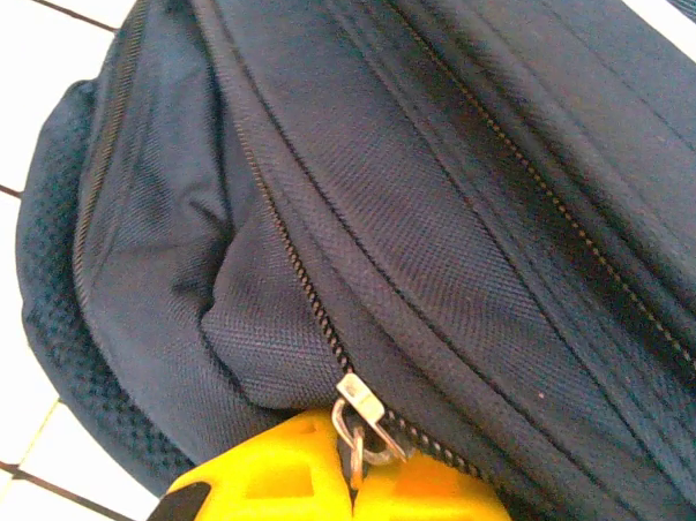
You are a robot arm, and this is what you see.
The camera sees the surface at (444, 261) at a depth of 8 centimetres.
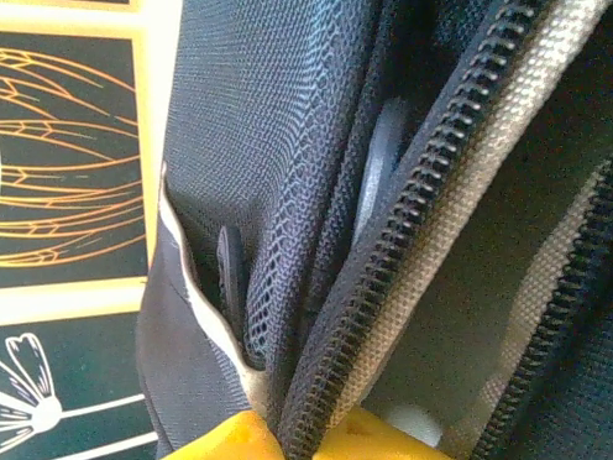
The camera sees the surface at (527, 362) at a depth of 9 centimetres.
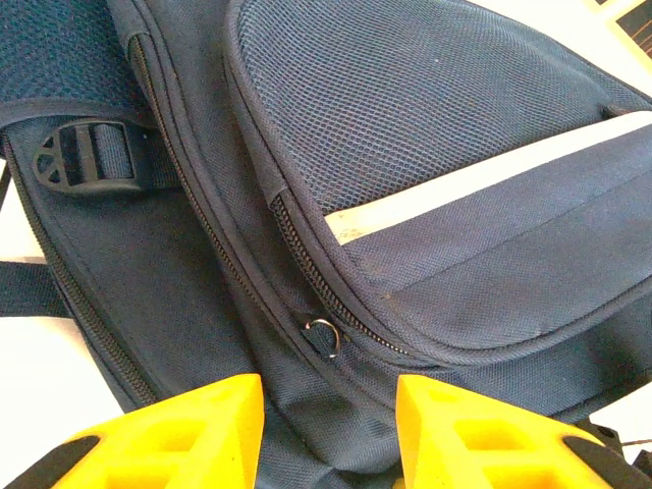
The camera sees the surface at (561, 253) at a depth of 14 centimetres.
